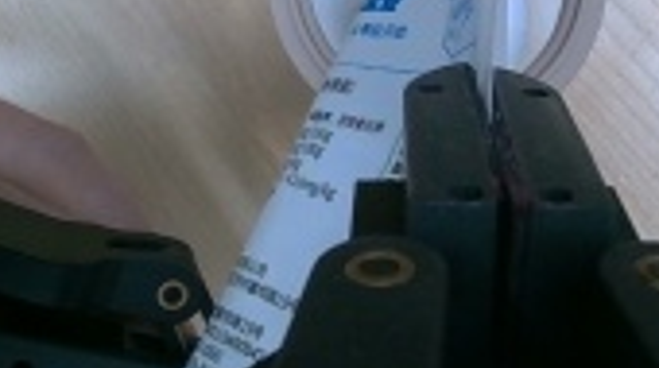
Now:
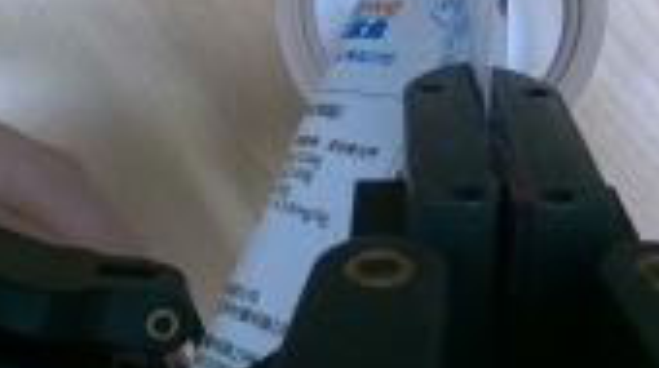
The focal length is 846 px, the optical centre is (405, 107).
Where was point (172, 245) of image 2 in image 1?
[178, 221]
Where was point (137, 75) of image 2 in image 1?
[137, 58]
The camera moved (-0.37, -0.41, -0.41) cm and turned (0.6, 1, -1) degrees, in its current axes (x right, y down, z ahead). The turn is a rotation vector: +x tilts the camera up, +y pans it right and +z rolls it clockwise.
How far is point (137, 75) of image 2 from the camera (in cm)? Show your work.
Same point in image 1: (137, 58)
Lens distortion: small
With the camera's turn undone = (137, 58) rotated by (-0.6, -1, 1) degrees = (122, 62)
Shift in x = 122 - 137 = -15 px
Pixels from centre = 122 - 405 = -283 px
Depth = (focal length * move right - pixels from centre * move ahead) / shift = (846 * (-0.37) - (-283) * (-0.41)) / (-15) = (-313.02 - 116.03) / (-15) = -429.05 / (-15) = 28.6 cm
